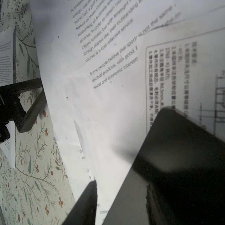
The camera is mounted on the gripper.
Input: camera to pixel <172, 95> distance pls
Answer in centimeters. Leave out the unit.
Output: 8.3
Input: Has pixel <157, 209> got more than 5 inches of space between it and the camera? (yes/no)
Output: no
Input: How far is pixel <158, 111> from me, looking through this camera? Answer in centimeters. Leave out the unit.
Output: 9.0
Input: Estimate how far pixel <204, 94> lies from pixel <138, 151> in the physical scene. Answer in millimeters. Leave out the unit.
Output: 56
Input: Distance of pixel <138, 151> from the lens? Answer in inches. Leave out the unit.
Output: 4.0
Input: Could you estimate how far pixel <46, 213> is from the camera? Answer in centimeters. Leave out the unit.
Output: 22.9
